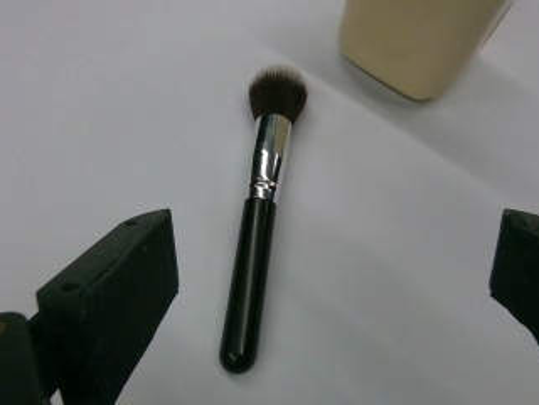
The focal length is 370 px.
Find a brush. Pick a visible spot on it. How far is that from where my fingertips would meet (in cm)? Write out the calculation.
Where the fingertips would meet: pixel (329, 223), depth ≈ 11.2 cm
Brush: pixel (260, 228), depth ≈ 17.9 cm
Ahead = object depth − fingertip depth = 17.9 − 11.2 = 6.7 cm
Right of the fingertips ≈ -2.9 cm
Down from the fingertips ≈ 0.6 cm
Total distance = √(ahead² + right² + down²) = √(6.7² + (-2.9)² + 0.6²) = 7.3 cm
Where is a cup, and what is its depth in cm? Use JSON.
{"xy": [420, 41], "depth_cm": 19.3}
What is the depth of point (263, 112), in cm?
20.2
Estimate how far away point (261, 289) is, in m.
0.171
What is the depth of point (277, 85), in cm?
20.2
